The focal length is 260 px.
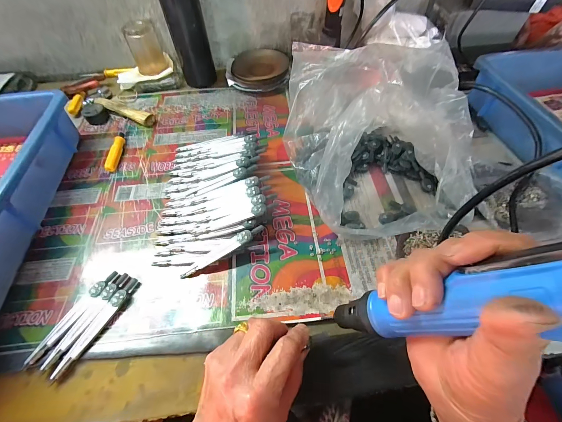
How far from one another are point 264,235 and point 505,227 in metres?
0.301

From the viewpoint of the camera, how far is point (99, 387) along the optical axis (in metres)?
0.255

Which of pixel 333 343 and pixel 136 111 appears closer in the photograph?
pixel 333 343

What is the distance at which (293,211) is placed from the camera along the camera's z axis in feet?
1.195

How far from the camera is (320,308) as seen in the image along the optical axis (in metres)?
0.287

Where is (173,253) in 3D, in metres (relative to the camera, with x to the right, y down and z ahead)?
(-0.135, 0.053, 0.328)

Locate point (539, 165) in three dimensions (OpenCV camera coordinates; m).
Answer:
(0.162, -0.029, 0.165)

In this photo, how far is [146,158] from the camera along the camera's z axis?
43.0 cm

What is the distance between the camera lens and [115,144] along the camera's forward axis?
1.402ft

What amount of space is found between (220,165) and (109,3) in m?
0.401

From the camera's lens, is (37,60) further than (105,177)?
Yes

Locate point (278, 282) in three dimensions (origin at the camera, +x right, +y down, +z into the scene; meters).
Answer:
(-0.003, 0.083, 0.306)

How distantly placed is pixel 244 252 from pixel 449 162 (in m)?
0.287

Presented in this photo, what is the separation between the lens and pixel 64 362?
0.850 ft

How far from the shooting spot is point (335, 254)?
1.067ft

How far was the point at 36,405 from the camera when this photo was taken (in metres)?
0.246

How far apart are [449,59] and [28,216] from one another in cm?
61.8

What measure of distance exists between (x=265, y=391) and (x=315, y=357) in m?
0.090

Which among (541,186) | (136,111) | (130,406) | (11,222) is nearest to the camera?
(130,406)

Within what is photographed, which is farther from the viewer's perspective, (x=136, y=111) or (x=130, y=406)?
(x=136, y=111)

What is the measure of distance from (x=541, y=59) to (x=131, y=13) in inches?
29.20

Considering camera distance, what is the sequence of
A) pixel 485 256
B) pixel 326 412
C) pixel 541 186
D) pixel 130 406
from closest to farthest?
pixel 485 256 < pixel 130 406 < pixel 541 186 < pixel 326 412

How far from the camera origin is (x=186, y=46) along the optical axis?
1.585 feet
